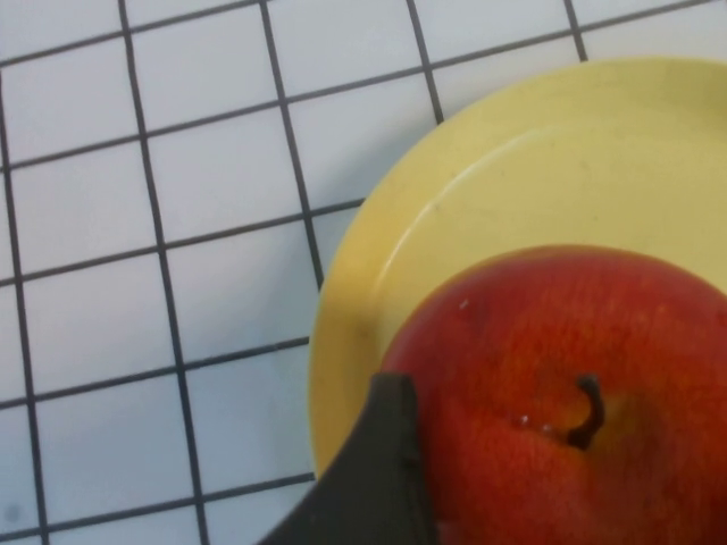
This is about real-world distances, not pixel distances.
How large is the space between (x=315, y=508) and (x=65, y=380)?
182 millimetres

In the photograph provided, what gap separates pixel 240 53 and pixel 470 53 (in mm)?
81

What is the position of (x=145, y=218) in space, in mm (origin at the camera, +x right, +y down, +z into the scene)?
(-73, -22, 237)

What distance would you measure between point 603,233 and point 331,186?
0.088m

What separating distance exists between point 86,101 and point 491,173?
0.147 m

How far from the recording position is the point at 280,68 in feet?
0.798

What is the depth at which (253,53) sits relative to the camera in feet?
0.807

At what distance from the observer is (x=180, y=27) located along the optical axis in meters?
0.252

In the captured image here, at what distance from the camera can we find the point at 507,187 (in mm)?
217

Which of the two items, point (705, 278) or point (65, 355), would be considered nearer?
point (705, 278)

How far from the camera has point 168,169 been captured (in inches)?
9.44

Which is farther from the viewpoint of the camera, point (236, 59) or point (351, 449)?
point (236, 59)

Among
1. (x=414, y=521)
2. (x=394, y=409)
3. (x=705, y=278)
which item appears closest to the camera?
(x=414, y=521)

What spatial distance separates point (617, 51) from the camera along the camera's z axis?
22.8cm

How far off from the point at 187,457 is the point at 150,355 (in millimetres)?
35

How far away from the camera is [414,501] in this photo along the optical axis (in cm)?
7.2

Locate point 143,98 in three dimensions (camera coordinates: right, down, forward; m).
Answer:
(-0.077, -0.066, 0.247)

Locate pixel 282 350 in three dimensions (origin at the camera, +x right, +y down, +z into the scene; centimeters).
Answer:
(-2.5, 2.2, 22.0)

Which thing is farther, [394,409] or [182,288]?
[182,288]

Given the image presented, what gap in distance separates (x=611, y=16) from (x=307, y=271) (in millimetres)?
133

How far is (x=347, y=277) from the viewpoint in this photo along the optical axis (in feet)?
0.672

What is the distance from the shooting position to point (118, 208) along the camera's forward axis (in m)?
0.239

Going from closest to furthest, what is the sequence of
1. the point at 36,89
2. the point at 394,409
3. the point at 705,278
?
the point at 394,409 → the point at 705,278 → the point at 36,89
